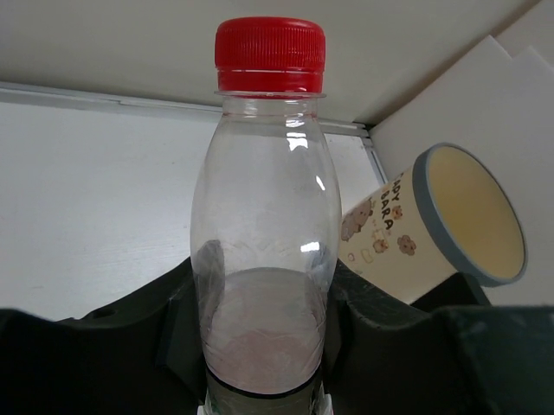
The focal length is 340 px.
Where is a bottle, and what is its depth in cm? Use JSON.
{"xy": [266, 220], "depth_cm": 9.0}
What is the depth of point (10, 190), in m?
0.44
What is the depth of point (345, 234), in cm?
63.5
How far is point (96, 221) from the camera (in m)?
0.47
